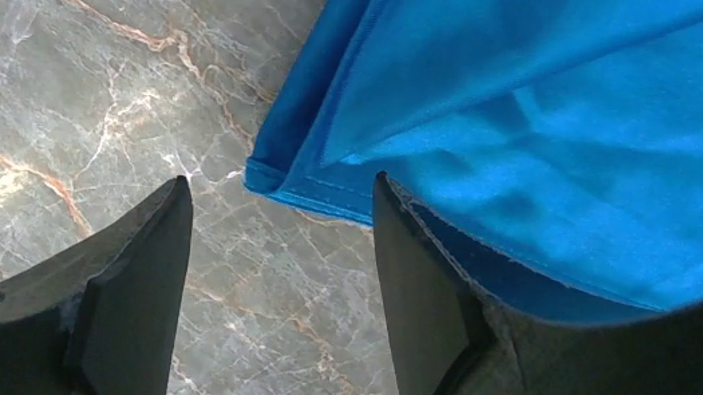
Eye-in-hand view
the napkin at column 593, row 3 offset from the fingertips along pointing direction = 3.5cm
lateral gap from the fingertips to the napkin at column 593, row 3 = 7.9cm right
